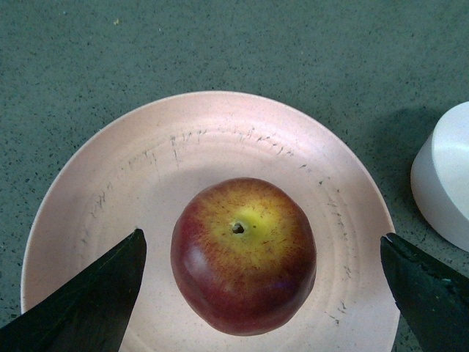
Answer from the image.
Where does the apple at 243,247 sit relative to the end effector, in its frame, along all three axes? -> 0.5 cm left, 2.0 cm down, 1.8 cm forward
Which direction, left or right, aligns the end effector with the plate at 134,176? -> left
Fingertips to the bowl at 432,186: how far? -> 15.7 cm
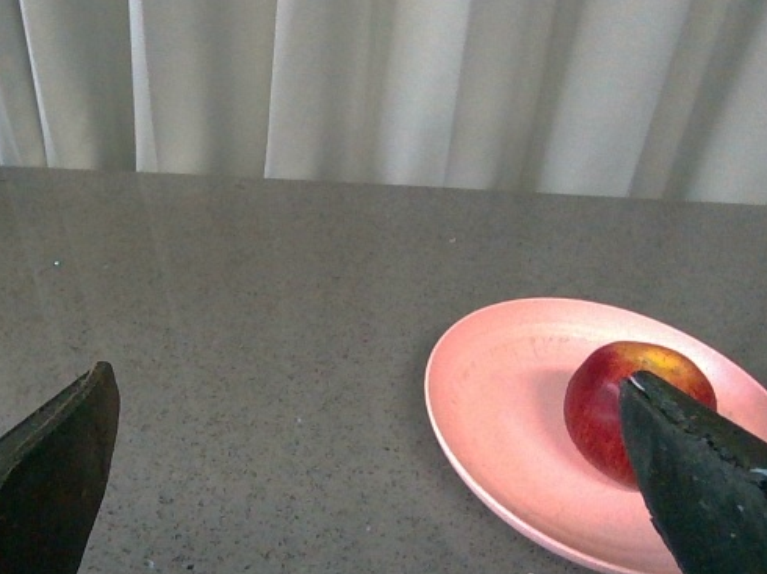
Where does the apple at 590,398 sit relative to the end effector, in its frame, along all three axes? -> 15.7 cm right, 18.2 cm down, 19.4 cm forward
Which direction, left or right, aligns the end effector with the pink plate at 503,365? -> right
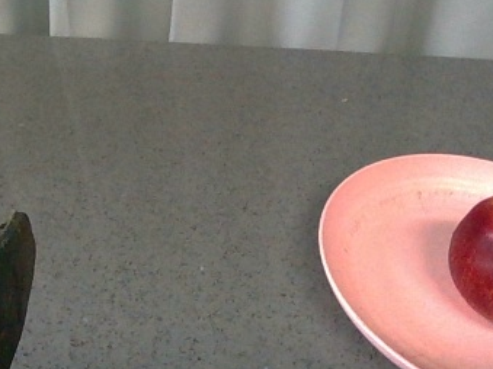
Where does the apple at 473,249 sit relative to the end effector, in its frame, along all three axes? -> 15.7 cm right, 18.3 cm down, 19.2 cm forward
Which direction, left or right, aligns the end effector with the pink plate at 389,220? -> right
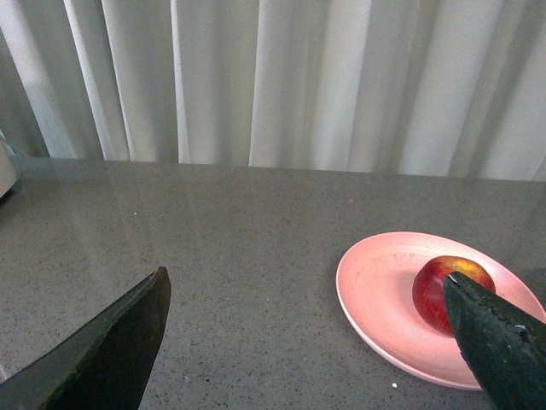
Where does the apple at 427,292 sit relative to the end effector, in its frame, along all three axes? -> 15.6 cm right, 18.5 cm down, 18.9 cm forward
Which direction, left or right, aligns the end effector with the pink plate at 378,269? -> right
